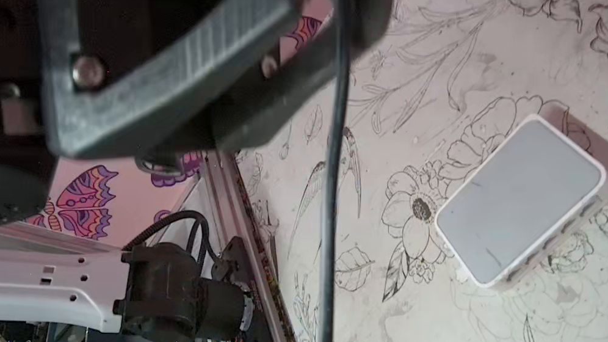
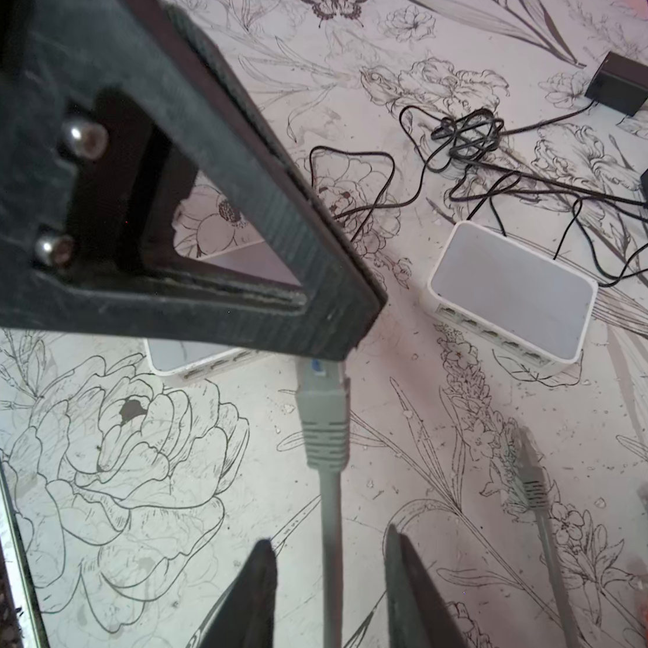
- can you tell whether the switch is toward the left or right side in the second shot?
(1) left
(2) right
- (2) right
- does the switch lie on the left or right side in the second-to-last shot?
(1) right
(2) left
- (1) right
